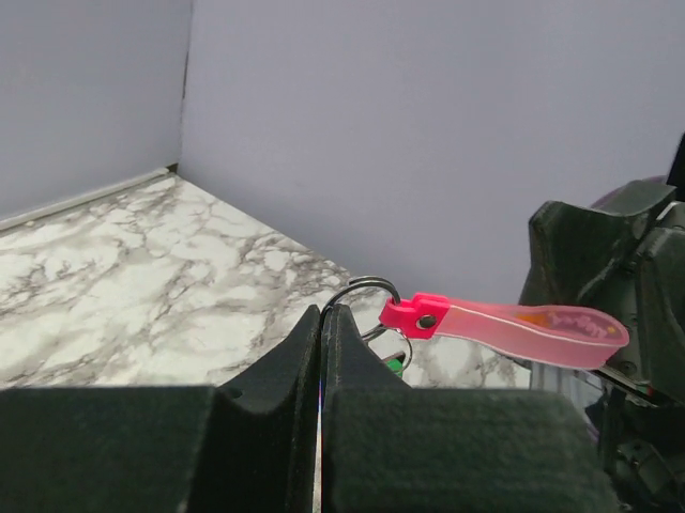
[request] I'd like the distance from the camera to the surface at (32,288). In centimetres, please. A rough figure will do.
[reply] 49 centimetres
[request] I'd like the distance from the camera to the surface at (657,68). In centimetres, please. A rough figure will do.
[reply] 48 centimetres
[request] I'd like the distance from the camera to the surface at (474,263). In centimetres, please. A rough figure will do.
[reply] 67 centimetres
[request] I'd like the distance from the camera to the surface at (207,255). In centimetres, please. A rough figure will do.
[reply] 63 centimetres
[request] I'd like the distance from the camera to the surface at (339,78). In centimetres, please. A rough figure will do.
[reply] 64 centimetres
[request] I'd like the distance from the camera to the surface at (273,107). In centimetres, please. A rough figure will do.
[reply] 70 centimetres
